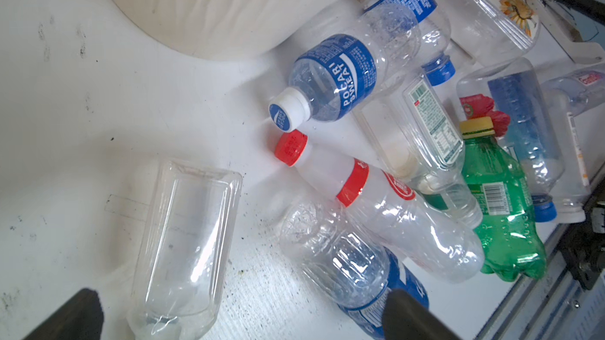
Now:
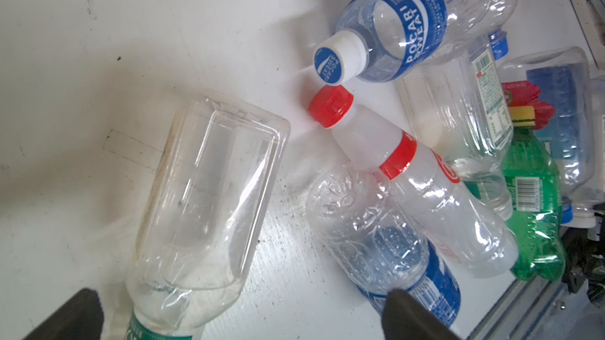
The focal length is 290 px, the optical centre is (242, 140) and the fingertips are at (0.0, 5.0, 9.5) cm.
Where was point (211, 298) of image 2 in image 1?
[194, 322]
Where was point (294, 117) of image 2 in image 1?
[261, 161]
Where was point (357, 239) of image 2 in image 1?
[318, 261]
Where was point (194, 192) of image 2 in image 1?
[181, 236]
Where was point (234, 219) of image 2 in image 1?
[208, 256]
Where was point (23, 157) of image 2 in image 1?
[45, 225]
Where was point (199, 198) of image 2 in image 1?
[185, 240]
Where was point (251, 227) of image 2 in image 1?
[218, 260]
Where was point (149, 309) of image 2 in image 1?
[146, 337]
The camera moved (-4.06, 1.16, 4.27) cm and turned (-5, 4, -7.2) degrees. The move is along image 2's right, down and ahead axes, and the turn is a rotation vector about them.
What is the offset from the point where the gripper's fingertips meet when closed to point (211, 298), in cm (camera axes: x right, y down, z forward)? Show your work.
In image 1: (194, 322)
Lens distortion: small
Corrected for the turn = (194, 322) rotated by (5, -4, 7.2) degrees = (155, 283)
Disparity in x = 155 - 211 = -56 px
Pixels from centre = 155 - 242 = -87 px
Depth = (focal length * move right - pixels from centre * move ahead) / disparity = (290 * (-4.06) - (-87) * 4.27) / (-56) = (-1177.4 - (-371.49)) / (-56) = -805.91 / (-56) = 14.4 cm
Right of the camera ≈ -1.6 cm
Down from the camera ≈ 7.4 cm
From the fingertips = (right, down, depth) - fingertips = (-1.6, 7.4, 14.4) - (0.0, 5.0, 9.5) = (-1.6, 2.4, 4.9) cm
Between the fingers? no
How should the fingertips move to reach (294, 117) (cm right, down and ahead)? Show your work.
In image 1: (261, 161)
Lens distortion: small
Corrected for the turn = (261, 161) rotated by (5, -4, 7.2) degrees = (240, 137)
Disparity in x = 240 - 294 = -54 px
Pixels from centre = 240 - 242 = -2 px
Depth = (focal length * move right - pixels from centre * move ahead) / disparity = (290 * (-4.06) - (-2) * 4.27) / (-54) = (-1177.4 - (-8.54)) / (-54) = -1168.86 / (-54) = 21.6 cm
Right of the camera ≈ 3.8 cm
Down from the camera ≈ -1.6 cm
From the fingertips = (right, down, depth) - fingertips = (3.8, -1.6, 21.6) - (0.0, 5.0, 9.5) = (3.8, -6.6, 12.1) cm
Between the fingers? no
